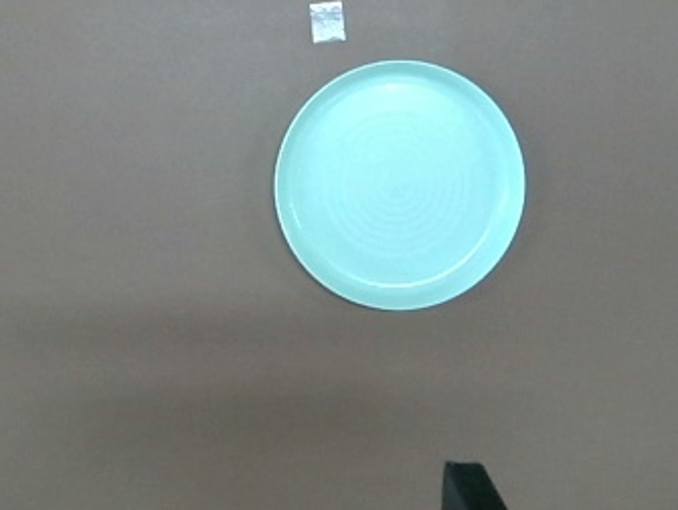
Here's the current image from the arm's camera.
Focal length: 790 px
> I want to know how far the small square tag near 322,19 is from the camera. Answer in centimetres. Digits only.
57.2
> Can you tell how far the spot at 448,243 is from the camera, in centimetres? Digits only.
60.3
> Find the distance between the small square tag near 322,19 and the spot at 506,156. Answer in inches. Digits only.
6.7
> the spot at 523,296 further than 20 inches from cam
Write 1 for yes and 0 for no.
1
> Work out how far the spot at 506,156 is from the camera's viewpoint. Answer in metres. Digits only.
0.591
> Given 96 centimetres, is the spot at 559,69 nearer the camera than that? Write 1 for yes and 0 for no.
1
